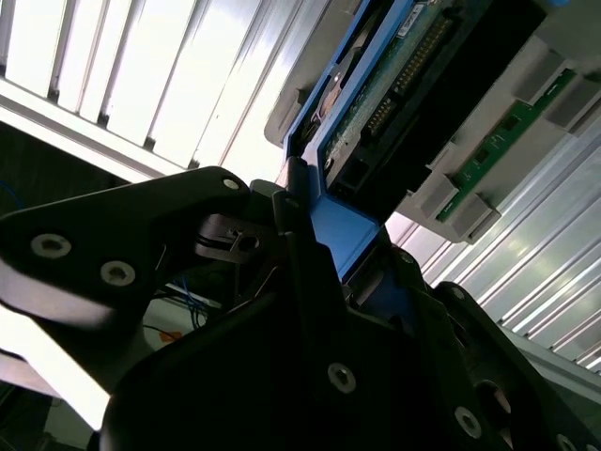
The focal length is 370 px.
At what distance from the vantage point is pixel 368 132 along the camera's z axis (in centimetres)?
11.6

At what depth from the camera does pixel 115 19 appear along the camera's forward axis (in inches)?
10.26

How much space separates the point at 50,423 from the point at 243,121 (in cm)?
213.6

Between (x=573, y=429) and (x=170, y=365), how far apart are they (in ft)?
0.294

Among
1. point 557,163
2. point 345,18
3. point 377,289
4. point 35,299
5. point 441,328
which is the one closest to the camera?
point 35,299

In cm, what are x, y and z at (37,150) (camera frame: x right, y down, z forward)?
(-84.4, -23.4, 118.1)

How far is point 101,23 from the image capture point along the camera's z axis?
26.2cm

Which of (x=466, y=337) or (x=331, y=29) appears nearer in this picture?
(x=466, y=337)

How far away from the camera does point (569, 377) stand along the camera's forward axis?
44.0 centimetres

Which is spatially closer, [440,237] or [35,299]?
[35,299]

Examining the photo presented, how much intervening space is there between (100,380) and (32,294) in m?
0.019

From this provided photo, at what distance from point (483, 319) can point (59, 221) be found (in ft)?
0.373

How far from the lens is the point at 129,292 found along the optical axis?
0.067 metres

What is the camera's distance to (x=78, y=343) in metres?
0.065

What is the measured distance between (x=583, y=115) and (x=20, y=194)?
1529 mm

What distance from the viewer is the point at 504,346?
0.104 m

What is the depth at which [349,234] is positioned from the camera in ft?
0.422

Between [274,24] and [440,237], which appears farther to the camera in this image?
[440,237]

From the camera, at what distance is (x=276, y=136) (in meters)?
0.291

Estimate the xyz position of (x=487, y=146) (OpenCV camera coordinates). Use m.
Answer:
(0.145, -0.060, 0.284)

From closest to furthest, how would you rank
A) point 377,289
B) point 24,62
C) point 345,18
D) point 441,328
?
point 441,328, point 377,289, point 345,18, point 24,62

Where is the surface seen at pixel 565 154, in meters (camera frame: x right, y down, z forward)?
(0.219, -0.057, 0.302)

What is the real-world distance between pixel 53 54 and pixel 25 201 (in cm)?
125.7
